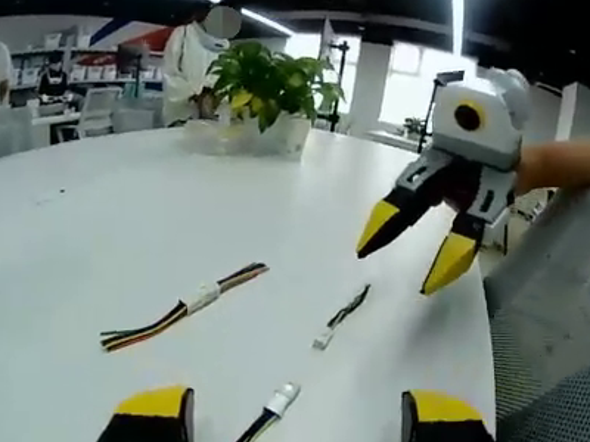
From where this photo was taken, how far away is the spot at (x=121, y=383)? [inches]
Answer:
~5.4 in
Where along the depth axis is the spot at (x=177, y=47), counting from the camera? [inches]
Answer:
~54.8 in
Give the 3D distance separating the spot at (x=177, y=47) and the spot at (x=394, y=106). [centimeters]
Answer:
~428.6 cm
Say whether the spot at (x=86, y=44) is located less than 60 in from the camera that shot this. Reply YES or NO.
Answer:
NO
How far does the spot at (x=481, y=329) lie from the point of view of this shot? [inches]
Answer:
~9.0 in
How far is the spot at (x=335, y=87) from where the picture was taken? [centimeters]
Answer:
~81.5 cm
